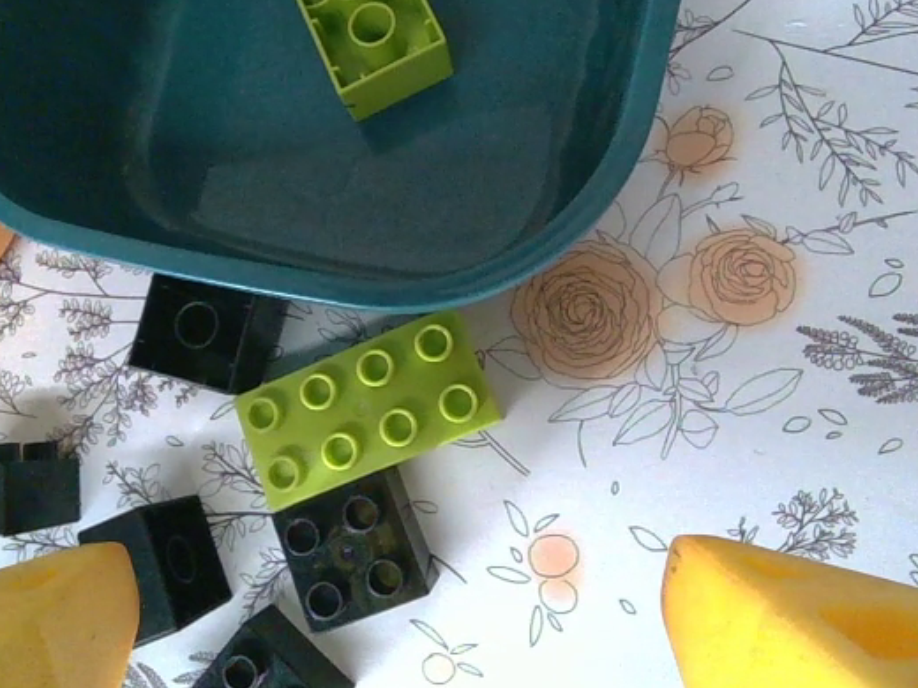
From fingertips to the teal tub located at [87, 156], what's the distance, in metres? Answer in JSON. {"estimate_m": 0.162}
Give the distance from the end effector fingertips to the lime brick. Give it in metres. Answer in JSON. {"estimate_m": 0.083}
